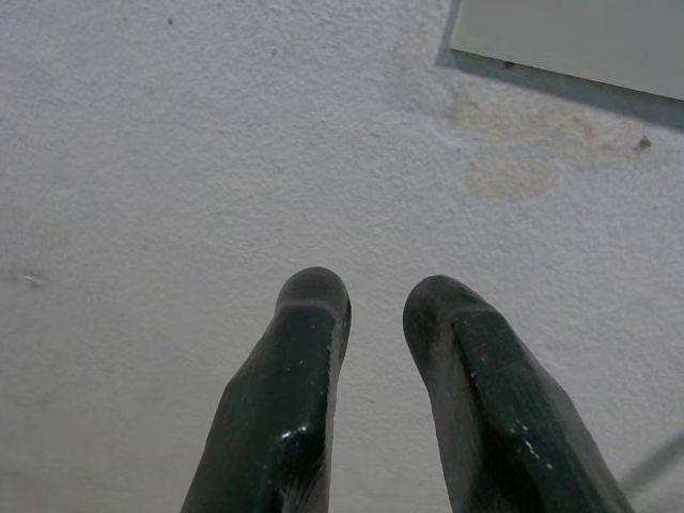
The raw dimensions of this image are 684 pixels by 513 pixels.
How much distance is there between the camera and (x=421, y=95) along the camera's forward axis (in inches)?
6.99

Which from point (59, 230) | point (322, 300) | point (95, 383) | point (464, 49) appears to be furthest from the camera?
point (95, 383)

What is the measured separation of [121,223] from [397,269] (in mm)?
142

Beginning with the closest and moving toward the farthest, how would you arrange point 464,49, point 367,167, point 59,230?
point 464,49
point 367,167
point 59,230

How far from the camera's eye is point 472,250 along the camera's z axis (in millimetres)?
209

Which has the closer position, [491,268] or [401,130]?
[401,130]

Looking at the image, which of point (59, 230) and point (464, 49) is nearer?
point (464, 49)

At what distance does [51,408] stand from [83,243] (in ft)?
0.48

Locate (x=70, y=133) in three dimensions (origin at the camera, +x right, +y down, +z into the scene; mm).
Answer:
(-127, -56, 199)

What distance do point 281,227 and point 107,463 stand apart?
25.1 cm

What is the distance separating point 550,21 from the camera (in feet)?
0.52

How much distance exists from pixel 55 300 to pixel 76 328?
0.069ft

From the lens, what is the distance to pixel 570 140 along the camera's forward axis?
18.0cm

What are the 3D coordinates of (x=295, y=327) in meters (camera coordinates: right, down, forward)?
(-0.008, 0.012, 0.070)

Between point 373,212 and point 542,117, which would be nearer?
point 542,117

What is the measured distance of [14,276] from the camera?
0.24m

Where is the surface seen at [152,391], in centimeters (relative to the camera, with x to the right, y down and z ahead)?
(-12.5, 8.8, 28.1)

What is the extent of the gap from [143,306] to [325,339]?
0.21 metres

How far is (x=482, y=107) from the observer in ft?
0.58

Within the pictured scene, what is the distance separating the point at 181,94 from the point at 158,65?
0.01 metres

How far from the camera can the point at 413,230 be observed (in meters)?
0.21

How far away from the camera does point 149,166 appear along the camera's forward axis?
8.04 inches

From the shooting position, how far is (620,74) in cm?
16.3
